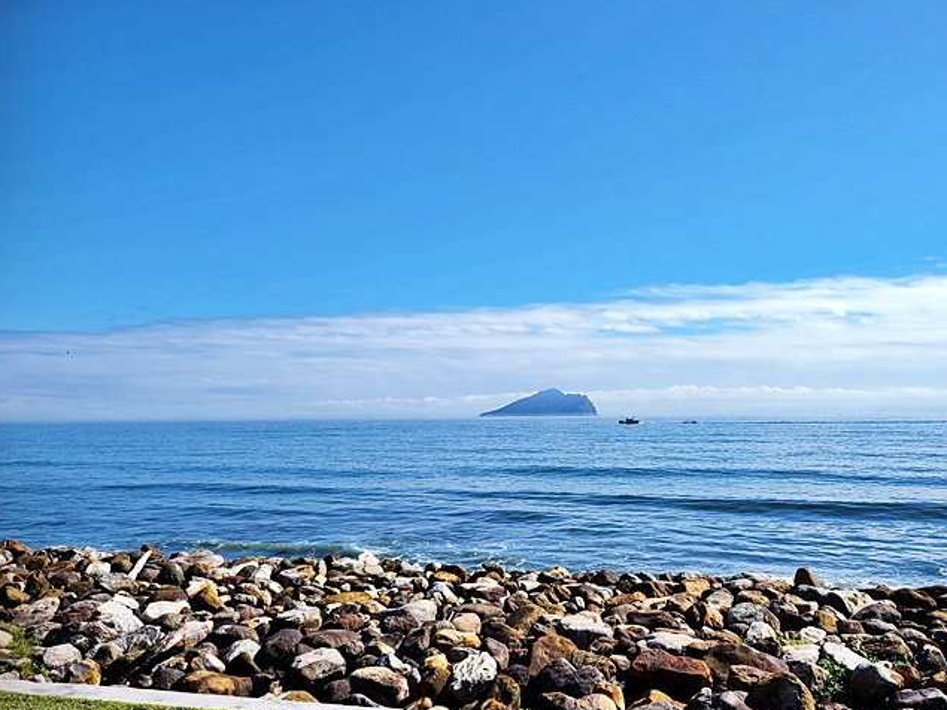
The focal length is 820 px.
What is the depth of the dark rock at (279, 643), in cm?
617.8
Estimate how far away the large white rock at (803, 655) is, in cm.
610.5
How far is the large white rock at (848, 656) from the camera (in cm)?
610.5
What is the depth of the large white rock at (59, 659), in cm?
616.0
